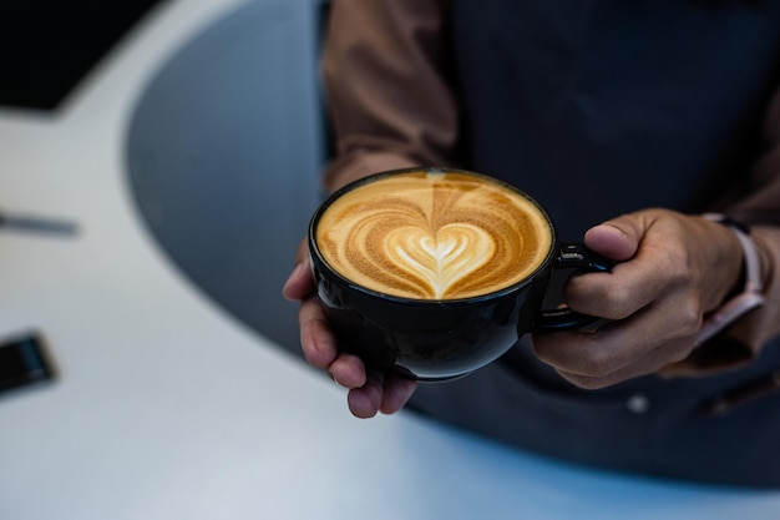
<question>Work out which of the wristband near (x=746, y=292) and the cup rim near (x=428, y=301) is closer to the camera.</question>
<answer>It's the cup rim.</answer>
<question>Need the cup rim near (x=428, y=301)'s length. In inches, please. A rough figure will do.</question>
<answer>Around 4 inches, longest side.</answer>
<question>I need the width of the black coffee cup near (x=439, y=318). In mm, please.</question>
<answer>It measures about 123 millimeters.</answer>
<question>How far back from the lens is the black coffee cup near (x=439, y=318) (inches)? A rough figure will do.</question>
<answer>21 inches.</answer>
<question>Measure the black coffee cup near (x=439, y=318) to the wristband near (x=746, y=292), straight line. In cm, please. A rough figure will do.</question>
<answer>Estimated: 23 centimeters.</answer>
